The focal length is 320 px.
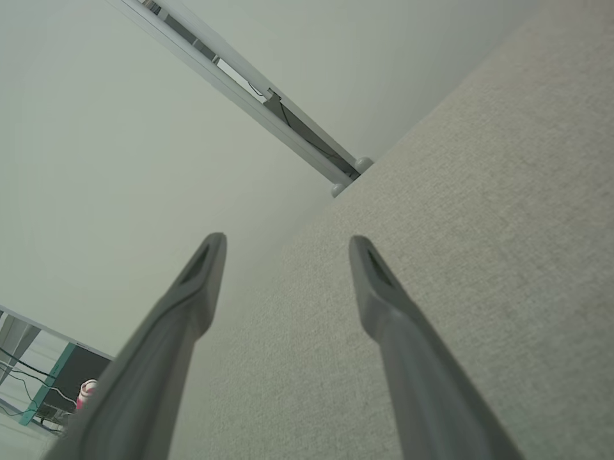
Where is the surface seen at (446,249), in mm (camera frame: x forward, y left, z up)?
(219, -95, -13)

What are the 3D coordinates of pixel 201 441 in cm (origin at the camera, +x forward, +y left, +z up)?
(31.7, 10.9, -22.0)

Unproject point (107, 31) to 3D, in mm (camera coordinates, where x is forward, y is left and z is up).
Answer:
(567, 382, 382)

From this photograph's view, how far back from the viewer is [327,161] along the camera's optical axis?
0.740 m

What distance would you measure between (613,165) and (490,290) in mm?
91

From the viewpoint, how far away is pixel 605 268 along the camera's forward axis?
144mm

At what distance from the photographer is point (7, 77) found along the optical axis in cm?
59.6

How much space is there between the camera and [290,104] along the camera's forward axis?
0.666 meters

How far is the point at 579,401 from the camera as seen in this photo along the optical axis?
4.97 inches

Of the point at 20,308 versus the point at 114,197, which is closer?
the point at 114,197

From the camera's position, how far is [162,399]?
6.0 centimetres

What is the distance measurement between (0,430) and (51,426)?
3.035ft

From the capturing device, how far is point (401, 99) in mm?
666

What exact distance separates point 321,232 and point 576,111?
25.9cm

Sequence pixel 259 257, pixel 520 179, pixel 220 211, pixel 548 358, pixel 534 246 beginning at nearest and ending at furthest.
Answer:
pixel 548 358 → pixel 534 246 → pixel 520 179 → pixel 220 211 → pixel 259 257

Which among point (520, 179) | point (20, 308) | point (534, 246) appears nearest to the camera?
point (534, 246)

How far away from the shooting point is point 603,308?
0.137 m

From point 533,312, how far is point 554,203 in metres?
0.065

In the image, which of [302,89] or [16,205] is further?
[16,205]

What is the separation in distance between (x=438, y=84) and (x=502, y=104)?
441mm

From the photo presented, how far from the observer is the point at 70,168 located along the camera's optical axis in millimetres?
710

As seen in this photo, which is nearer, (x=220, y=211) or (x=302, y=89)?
(x=302, y=89)

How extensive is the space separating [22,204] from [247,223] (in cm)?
58.4
